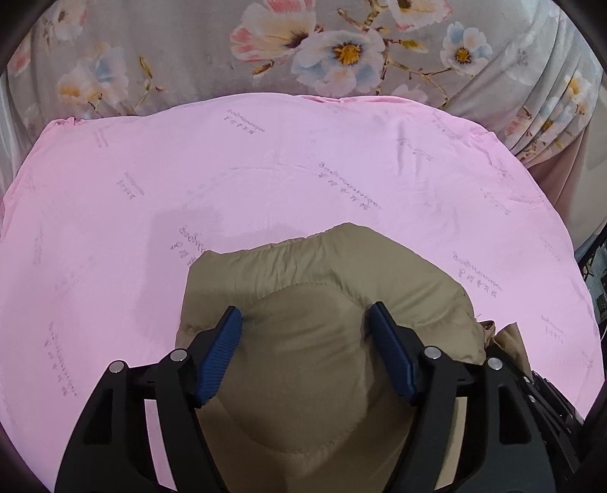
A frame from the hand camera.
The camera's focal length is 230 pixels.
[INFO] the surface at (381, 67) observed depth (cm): 41.1
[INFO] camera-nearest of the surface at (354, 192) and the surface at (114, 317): surface at (114, 317)
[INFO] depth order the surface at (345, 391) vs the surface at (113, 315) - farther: surface at (113, 315)
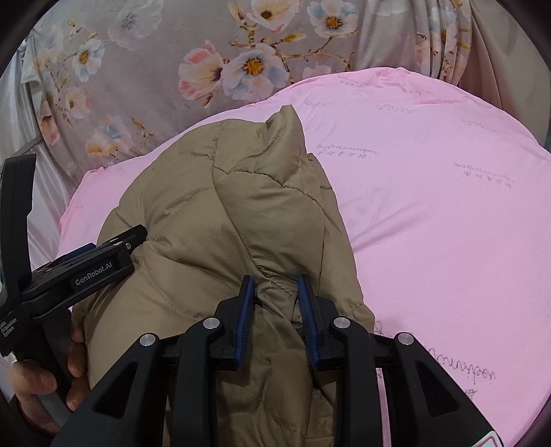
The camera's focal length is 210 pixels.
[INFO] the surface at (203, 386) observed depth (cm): 4.6
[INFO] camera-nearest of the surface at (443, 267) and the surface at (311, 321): surface at (311, 321)
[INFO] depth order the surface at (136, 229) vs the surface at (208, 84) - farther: surface at (208, 84)
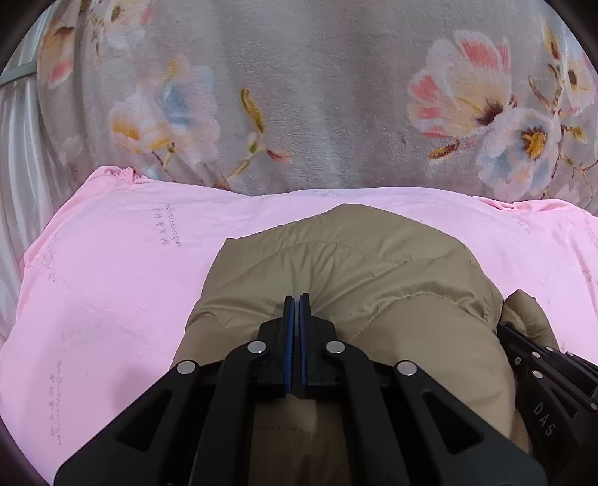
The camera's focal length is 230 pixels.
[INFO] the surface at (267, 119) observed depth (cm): 27.9
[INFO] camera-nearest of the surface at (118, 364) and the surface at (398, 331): surface at (398, 331)
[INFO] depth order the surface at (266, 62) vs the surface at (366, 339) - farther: surface at (266, 62)
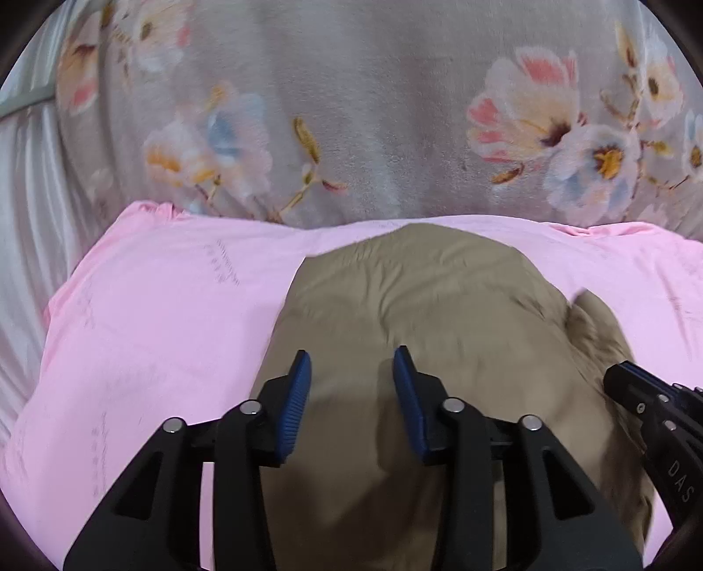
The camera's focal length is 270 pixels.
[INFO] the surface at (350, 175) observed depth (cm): 36.1
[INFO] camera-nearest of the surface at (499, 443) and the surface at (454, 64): surface at (499, 443)
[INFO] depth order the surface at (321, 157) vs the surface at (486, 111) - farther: surface at (321, 157)
